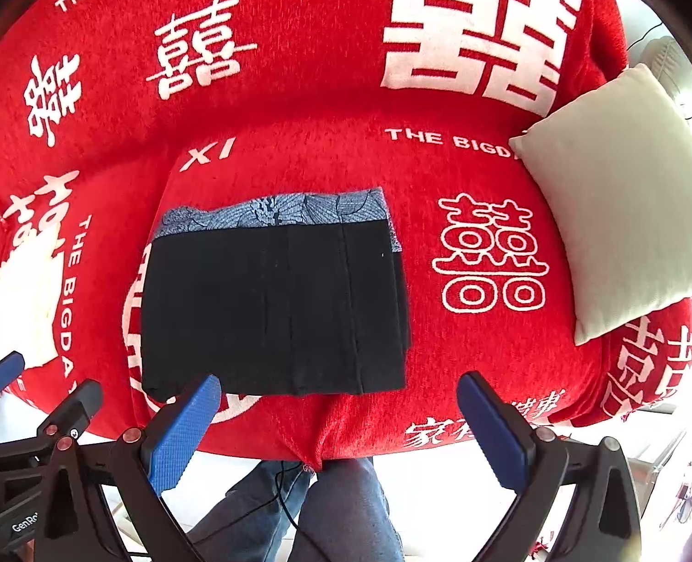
For the log: distance between the folded pants @ (276, 306) and the sofa @ (436, 375)?
19.1 cm
For the log: distance between the point at (284, 246) and the point at (334, 208)?
5.9 cm
For the log: distance between the point at (204, 421) and the point at (296, 415)?
21.1 cm
